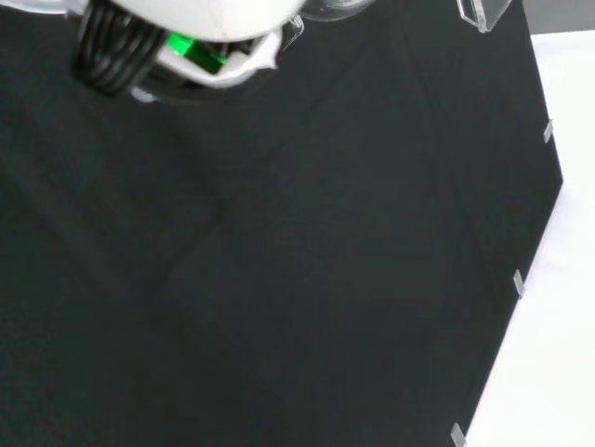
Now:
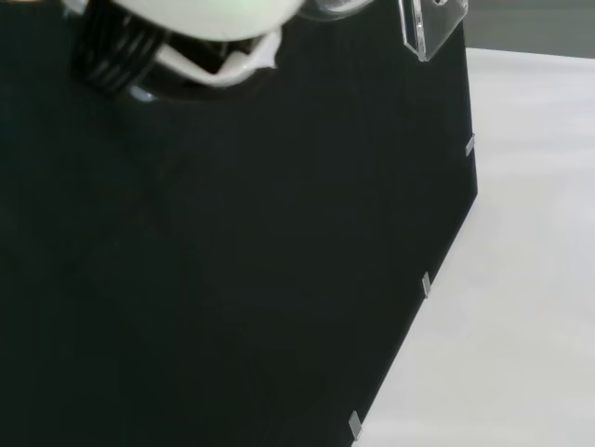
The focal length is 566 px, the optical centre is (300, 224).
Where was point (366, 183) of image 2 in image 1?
[439, 181]
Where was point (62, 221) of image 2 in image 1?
[133, 243]
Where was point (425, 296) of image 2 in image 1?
[519, 296]
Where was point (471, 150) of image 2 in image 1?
[550, 136]
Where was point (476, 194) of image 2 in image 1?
[562, 182]
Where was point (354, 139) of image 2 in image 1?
[420, 136]
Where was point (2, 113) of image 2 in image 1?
[65, 142]
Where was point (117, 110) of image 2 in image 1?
[175, 129]
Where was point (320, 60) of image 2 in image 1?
[374, 59]
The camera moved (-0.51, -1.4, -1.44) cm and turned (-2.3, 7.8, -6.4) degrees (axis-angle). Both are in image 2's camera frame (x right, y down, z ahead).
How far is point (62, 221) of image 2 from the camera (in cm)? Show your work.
In image 1: (133, 243)
Lens distortion: small
Without the rotation = (133, 243) rotated by (2.3, -7.8, 6.4) degrees = (45, 197)
Disparity in y = 197 - 221 = -24 px
Pixels from centre = 197 - 224 = -27 px
Depth = (focal length × move down - pixels from centre × move ahead) / disparity = (566 × (-1.4) - (-27) × (-1.44)) / (-24) = (-792.4 - 38.88) / (-24) = -831.28 / (-24) = 34.6 cm
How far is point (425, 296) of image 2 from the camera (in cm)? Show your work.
In image 1: (519, 296)
Lens distortion: small
Without the rotation = (519, 296) rotated by (2.3, -7.8, 6.4) degrees = (426, 289)
Disparity in y = 289 - 296 = -7 px, too small to triangulate
Depth by eye ≈ 92.5 cm
